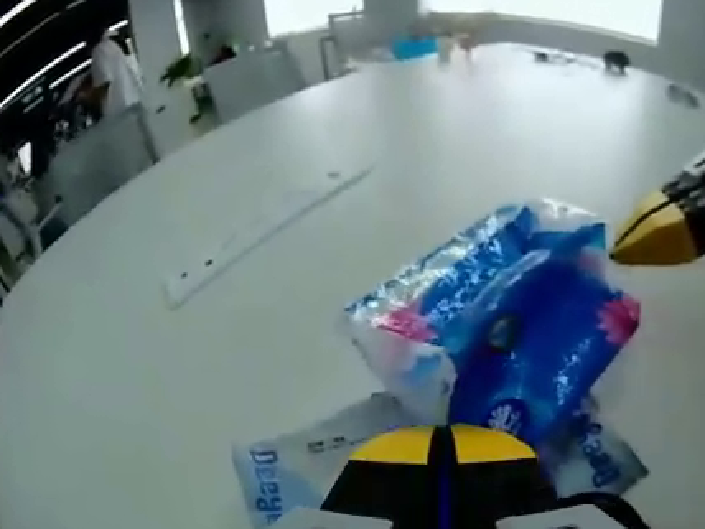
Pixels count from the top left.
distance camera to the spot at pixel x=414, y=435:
0.100 metres
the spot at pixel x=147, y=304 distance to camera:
0.347 metres
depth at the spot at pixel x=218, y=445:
0.211 metres
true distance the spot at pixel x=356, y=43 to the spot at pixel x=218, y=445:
1.884 metres
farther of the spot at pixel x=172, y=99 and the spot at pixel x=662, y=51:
the spot at pixel x=172, y=99
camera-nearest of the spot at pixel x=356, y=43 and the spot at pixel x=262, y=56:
the spot at pixel x=262, y=56
